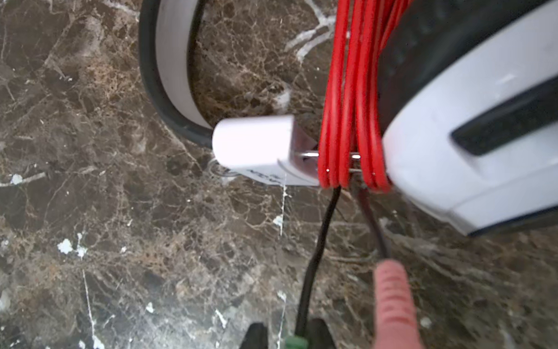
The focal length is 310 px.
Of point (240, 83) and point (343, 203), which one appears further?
point (240, 83)

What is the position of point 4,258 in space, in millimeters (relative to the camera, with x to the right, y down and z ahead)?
(-169, 48, 199)

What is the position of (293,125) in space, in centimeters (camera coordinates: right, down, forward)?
(0.5, -1.6, 10.6)

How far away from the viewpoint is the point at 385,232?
0.14 meters

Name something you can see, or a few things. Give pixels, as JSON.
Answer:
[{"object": "pink plug", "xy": [396, 342]}]

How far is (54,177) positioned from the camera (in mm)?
201

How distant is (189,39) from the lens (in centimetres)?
18.6

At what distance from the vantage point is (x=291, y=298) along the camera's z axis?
0.475 ft

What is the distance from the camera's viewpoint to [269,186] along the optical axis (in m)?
0.16

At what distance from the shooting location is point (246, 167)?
114mm

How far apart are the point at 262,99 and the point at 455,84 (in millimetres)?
117

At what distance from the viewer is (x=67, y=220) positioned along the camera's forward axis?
0.19 metres

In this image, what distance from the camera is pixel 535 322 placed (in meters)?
0.12

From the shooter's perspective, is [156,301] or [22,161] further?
[22,161]

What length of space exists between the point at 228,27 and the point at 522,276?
185mm

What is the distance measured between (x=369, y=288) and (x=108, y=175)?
156 millimetres

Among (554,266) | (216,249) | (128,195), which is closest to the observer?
(554,266)
